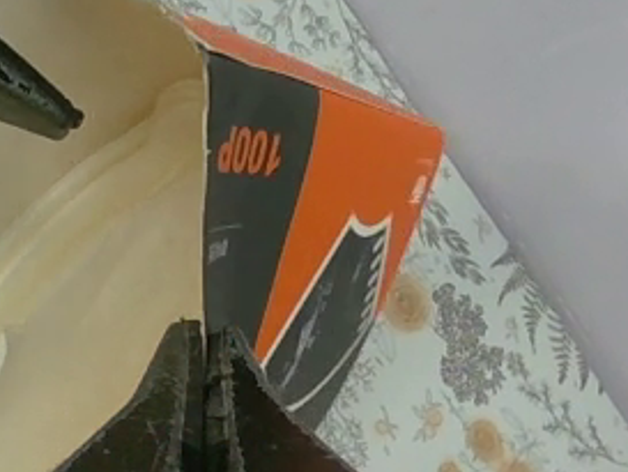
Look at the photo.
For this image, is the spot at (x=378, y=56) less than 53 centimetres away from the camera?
no
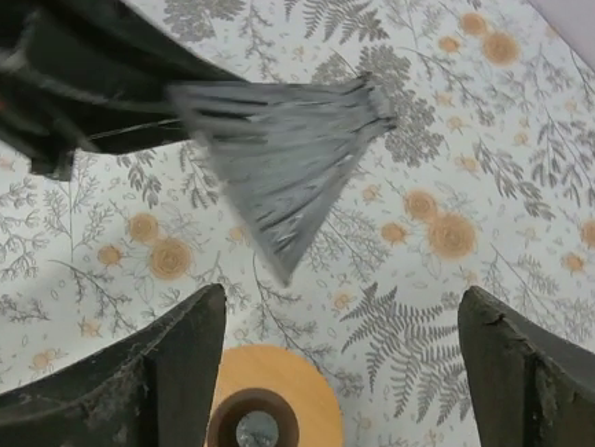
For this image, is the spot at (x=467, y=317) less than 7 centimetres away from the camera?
no
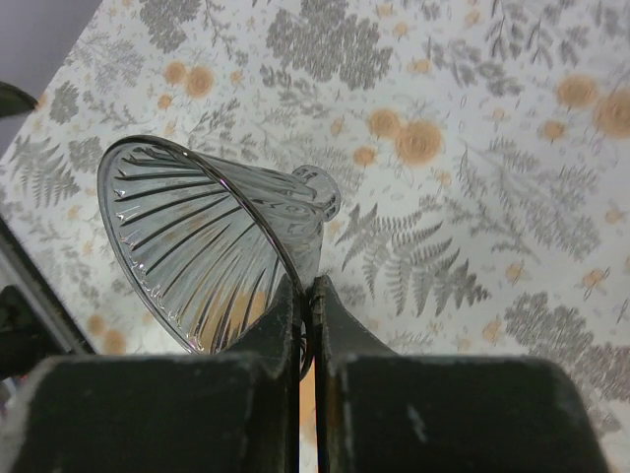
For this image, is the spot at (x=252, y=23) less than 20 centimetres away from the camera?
no
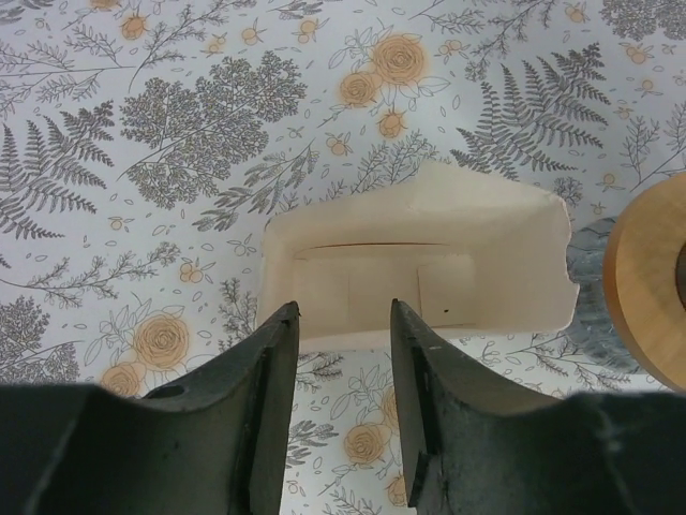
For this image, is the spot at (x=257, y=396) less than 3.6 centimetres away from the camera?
no
